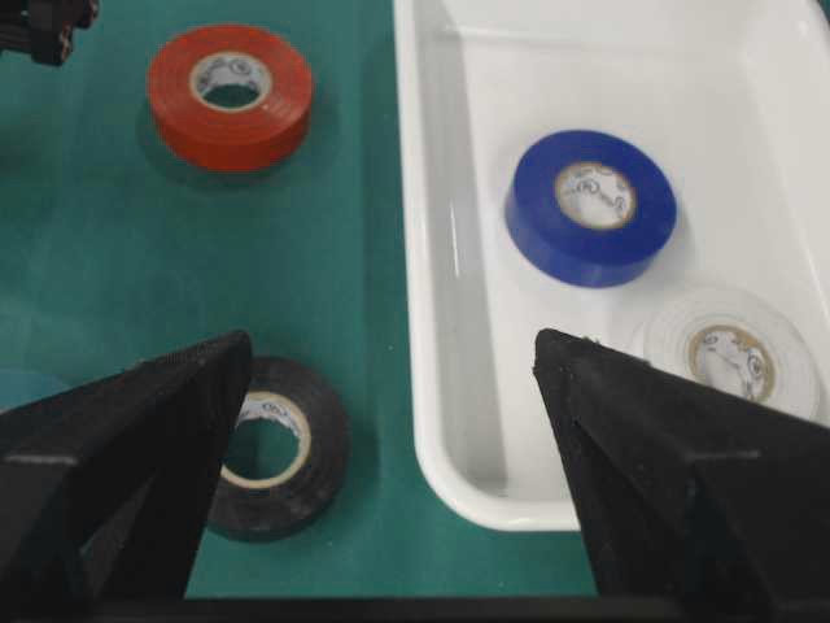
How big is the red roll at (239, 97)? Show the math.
Real size ≈ 6.9 cm
Edges: (149, 97), (311, 97)
Apparent size = 311 − 149 = 162 px
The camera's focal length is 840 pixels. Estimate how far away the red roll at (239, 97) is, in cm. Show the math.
Distance = focal length × real size ÷ apparent size = 840 × 6.9 ÷ 162 = 35.8 cm
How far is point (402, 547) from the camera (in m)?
0.302
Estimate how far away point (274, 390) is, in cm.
30.7
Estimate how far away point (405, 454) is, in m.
0.319
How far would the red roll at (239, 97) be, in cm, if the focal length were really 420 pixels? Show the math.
Distance = focal length × real size ÷ apparent size = 420 × 6.9 ÷ 162 = 17.9 cm
